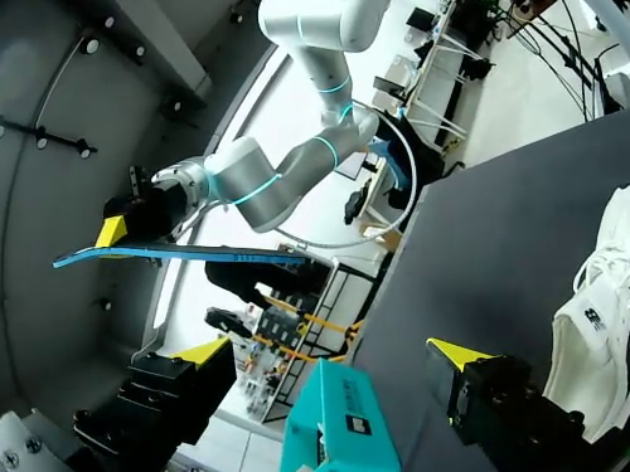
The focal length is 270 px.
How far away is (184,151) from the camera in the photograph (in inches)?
113.41

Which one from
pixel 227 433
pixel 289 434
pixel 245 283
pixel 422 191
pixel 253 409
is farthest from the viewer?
pixel 253 409

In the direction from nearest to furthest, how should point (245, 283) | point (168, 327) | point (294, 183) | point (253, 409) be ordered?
point (294, 183) < point (245, 283) < point (253, 409) < point (168, 327)

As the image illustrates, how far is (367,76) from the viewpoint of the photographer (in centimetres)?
323.5

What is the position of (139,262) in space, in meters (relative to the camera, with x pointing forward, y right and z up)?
(2.950, -2.327, -0.329)

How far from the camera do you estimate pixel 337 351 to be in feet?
11.070

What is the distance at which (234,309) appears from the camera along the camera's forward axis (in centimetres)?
336.8

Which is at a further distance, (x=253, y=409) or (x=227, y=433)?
(x=253, y=409)

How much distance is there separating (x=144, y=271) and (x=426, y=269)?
11.310 ft

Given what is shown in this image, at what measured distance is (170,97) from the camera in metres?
2.542

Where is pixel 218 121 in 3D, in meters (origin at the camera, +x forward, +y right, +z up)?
(2.877, -1.183, 1.392)

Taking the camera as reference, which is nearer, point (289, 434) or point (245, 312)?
point (289, 434)

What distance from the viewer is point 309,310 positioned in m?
2.845

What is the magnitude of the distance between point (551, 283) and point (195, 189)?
54.7 cm

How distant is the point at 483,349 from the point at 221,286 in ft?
6.877

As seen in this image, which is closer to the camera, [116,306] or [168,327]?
[116,306]

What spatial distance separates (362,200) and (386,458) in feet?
8.328

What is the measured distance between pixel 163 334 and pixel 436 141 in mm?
4899

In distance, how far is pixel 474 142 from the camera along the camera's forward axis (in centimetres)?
226.1

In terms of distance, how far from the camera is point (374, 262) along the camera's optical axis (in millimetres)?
3339

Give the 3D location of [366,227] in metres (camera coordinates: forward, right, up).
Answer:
(3.166, 0.613, 0.107)

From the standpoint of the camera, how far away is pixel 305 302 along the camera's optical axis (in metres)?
2.842

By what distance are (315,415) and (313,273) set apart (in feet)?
6.895
